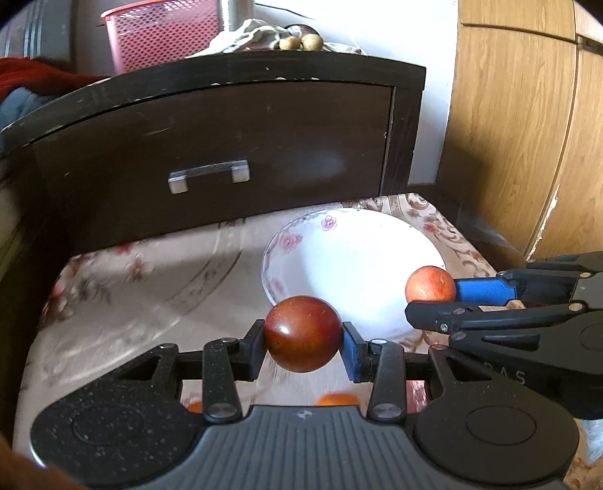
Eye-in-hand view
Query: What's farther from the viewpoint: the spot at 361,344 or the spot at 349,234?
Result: the spot at 349,234
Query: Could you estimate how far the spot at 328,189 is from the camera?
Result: 36 centimeters
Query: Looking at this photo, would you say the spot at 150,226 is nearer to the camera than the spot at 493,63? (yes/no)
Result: yes
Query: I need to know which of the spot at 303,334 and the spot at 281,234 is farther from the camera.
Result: the spot at 281,234
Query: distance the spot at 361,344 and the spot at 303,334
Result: 3 centimeters
